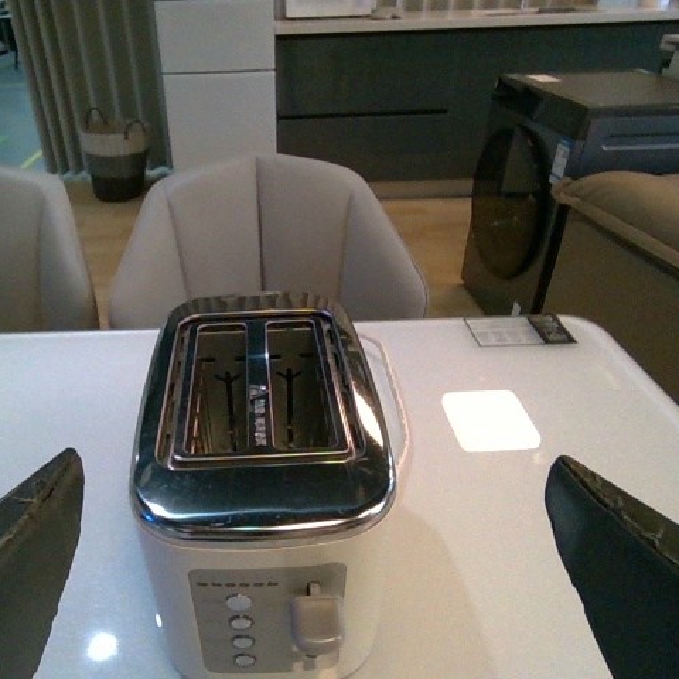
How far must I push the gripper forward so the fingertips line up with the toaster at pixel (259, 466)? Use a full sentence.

The along-axis distance from the fingertips to the toaster at pixel (259, 466) works out to 16.0 cm.

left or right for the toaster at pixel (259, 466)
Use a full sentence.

The side of the gripper that the toaster at pixel (259, 466) is on is the left.

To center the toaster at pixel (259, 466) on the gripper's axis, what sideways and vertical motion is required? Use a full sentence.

To center the toaster at pixel (259, 466) on the tool axis, the gripper moves 1.3 cm left and 14.3 cm down.

